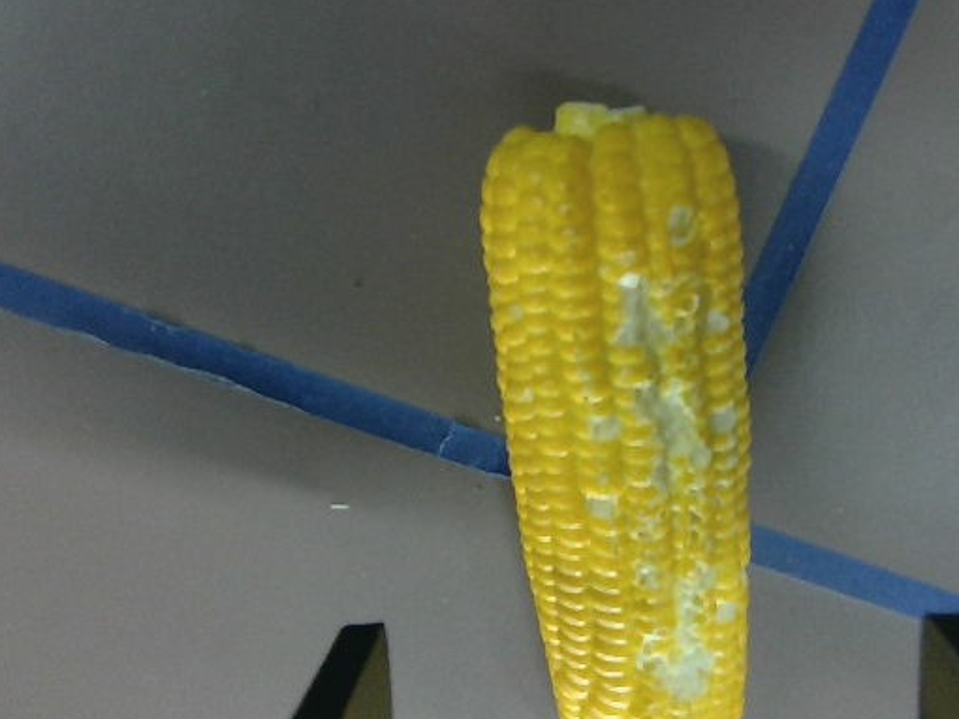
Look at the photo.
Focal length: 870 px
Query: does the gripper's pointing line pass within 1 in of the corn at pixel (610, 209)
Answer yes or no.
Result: No.
